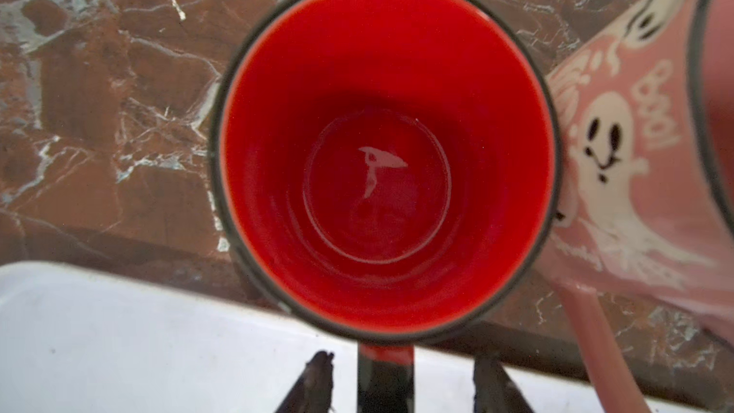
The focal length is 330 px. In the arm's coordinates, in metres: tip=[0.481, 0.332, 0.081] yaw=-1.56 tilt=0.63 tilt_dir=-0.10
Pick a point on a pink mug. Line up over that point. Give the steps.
Pink mug: pixel (699, 150)
Going straight down, the gripper lands at: (395, 367)
Offset right in the image ≈ 0.048 m
Offset up in the image ≈ 0.048 m
Image right, in the arm's axes = (cos(yaw), sin(yaw)) = (cos(-1.56), sin(-1.56)) = (0.011, -1.000)
Image up, in the arm's axes = (-sin(yaw), cos(yaw)) = (1.000, 0.011)
Move = offset right · image right + offset up · image up = 0.048 · (0.011, -1.000) + 0.048 · (1.000, 0.011) = (0.049, -0.047) m
Goal = tip + move = (0.481, 0.332) + (0.049, -0.047) = (0.530, 0.285) m
Distance to move = √(0.049² + (-0.047)²) = 0.068 m
Lined up to begin with (within 0.02 m)? 0.068 ≥ 0.02, so no
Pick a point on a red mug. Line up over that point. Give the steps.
Red mug: pixel (387, 149)
Going straight down, the gripper lands at: (395, 367)
Offset right in the image ≈ 0.001 m
Offset up in the image ≈ 0.073 m
Image right, in the arm's axes = (cos(yaw), sin(yaw)) = (cos(-1.56), sin(-1.56)) = (0.011, -1.000)
Image up, in the arm's axes = (-sin(yaw), cos(yaw)) = (1.000, 0.011)
Move = offset right · image right + offset up · image up = 0.001 · (0.011, -1.000) + 0.073 · (1.000, 0.011) = (0.073, 0.000) m
Goal = tip + move = (0.481, 0.332) + (0.073, 0.000) = (0.554, 0.332) m
Distance to move = √(0.073² + 0.000²) = 0.073 m
Lined up to begin with (within 0.02 m)? 0.073 ≥ 0.02, so no
